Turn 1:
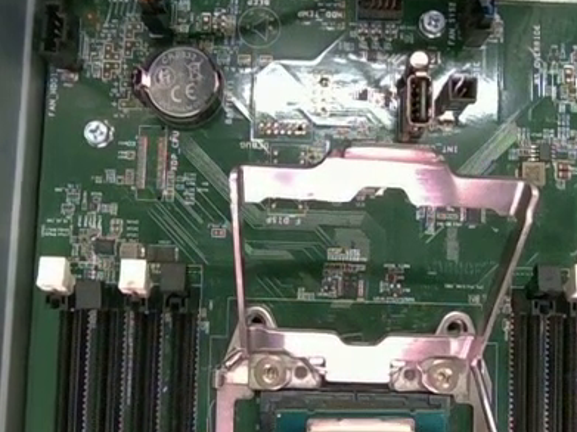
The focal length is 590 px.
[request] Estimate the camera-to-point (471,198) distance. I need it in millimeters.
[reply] Maybe 115 mm.
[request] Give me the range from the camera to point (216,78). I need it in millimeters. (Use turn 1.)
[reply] Point (216,78) sits about 164 mm away.
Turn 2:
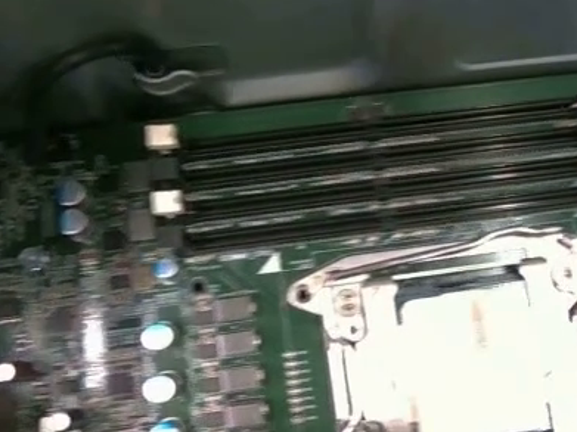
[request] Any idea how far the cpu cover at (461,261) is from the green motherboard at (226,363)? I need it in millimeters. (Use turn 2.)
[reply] It comes to 78 mm.
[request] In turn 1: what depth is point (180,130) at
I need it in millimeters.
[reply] 169 mm from the camera.
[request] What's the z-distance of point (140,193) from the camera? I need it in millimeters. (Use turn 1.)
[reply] Approximately 168 mm.
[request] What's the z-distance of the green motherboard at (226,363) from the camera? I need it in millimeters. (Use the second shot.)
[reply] It's 174 mm away.
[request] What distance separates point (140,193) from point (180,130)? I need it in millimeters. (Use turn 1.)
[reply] Just about 21 mm.
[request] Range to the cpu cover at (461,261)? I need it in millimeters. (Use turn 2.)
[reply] 179 mm from the camera.
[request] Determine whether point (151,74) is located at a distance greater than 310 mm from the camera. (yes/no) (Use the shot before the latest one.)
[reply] No
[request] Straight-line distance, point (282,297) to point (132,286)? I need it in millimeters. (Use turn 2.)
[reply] Roughly 47 mm.
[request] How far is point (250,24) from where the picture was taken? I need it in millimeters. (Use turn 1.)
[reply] I'd say 172 mm.
